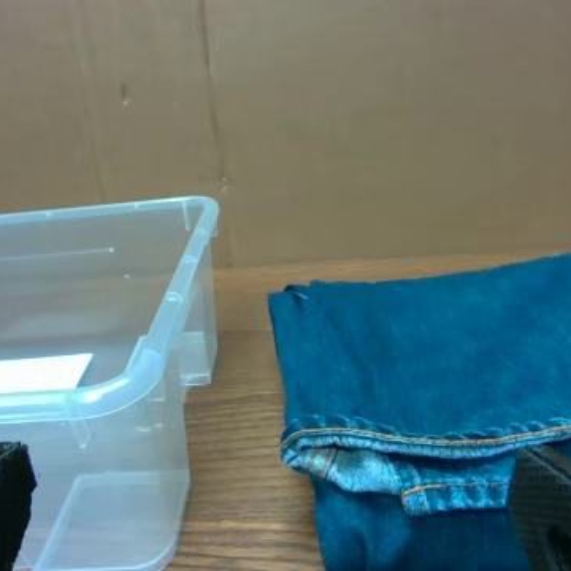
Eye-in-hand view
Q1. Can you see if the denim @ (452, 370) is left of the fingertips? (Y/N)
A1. N

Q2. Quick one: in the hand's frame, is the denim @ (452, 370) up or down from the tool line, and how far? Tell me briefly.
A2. Move the gripper 12 centimetres down.

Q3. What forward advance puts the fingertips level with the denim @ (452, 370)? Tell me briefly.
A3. Roughly 21 centimetres.

